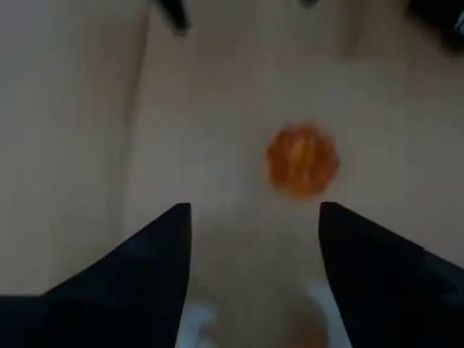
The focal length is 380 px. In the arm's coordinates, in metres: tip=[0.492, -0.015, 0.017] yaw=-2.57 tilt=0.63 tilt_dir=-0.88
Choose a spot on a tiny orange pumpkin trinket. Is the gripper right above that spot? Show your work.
Tiny orange pumpkin trinket: at (301, 152)
Spot straight below the gripper: (258, 220)
Offset right in the picture ≈ 0.014 m
Offset up in the picture ≈ 0.022 m
Picture right, in the arm's axes = (cos(yaw), sin(yaw)) = (cos(-2.57), sin(-2.57)) = (-0.841, -0.541)
Picture up, in the arm's axes = (-sin(yaw), cos(yaw)) = (0.541, -0.841)
Move = offset right · picture right + offset up · picture up = 0.014 · (-0.841, -0.541) + 0.022 · (0.541, -0.841) = (0.000, -0.026) m
New position = tip + move = (0.492, -0.015) + (0.000, -0.026) = (0.492, -0.041) m
Length of the move = √(0.000² + (-0.026)²) = 0.026 m
Lined up (within 0.02 m)? 0.026 ≥ 0.02, so no
